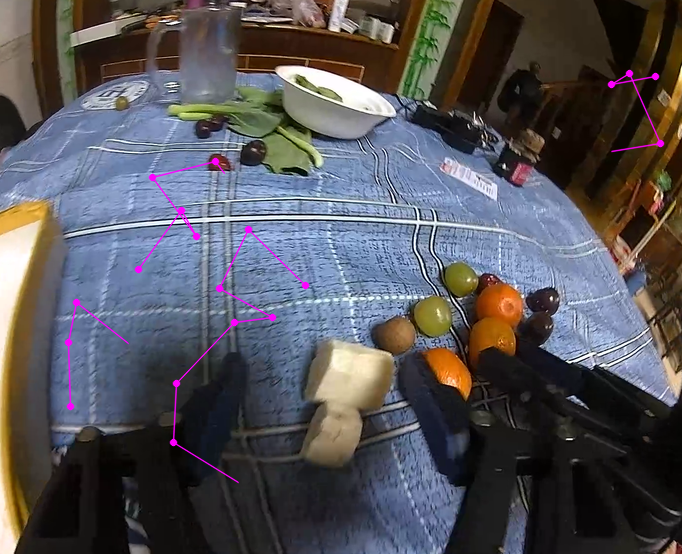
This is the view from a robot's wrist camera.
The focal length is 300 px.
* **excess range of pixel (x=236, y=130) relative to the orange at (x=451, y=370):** 0.158 meters
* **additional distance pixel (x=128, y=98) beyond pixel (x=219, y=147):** 0.046 meters
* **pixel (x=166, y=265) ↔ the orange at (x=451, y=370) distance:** 0.177 meters
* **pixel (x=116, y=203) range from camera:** 0.185 meters
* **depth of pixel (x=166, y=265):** 0.170 meters
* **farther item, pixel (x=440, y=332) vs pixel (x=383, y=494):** Pixel (x=440, y=332)
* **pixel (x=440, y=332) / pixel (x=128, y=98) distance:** 0.513 meters
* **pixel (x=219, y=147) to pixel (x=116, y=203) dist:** 0.126 meters
